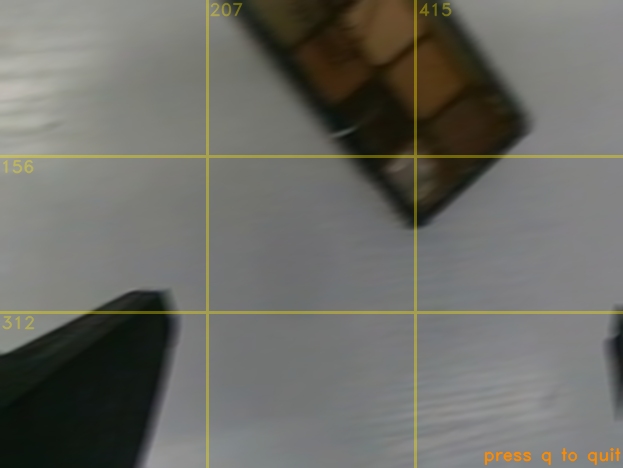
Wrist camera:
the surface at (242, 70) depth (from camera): 0.238 meters
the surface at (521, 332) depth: 0.269 meters
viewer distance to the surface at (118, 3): 0.229 meters
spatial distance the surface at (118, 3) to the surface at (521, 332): 0.159 meters
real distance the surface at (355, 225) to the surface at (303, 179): 0.021 meters
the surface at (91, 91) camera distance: 0.231 meters
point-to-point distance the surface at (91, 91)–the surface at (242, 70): 0.041 meters
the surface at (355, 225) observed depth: 0.252 meters
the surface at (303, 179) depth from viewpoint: 0.246 meters
